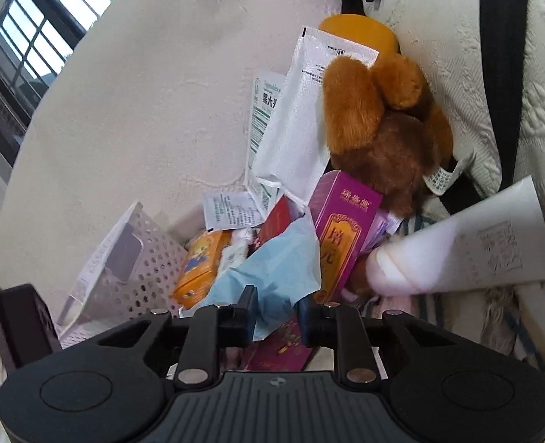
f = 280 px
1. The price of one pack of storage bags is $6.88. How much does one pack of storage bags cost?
$6.88
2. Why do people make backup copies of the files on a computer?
Backups let them recover their files if the originals are lost or damaged.
3. What's the z-distance of pixel 211,5 from the camera, in m? A rough figure will do.
0.31 meters
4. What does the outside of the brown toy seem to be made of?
It seems to be made of soft, fuzzy fabric.
5. Could you estimate how far pixel 191,280 is from the camera, in m? A rough figure will do.
0.30 meters
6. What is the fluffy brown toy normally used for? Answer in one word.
Playing
7. Is the white tube near 462,244 in excess of 0.34 meters from the lens?
No
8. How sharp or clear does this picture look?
Slightly soft and grainy
9. Pixel 484,237 — depth, in m? A rough figure will do.
0.12 meters
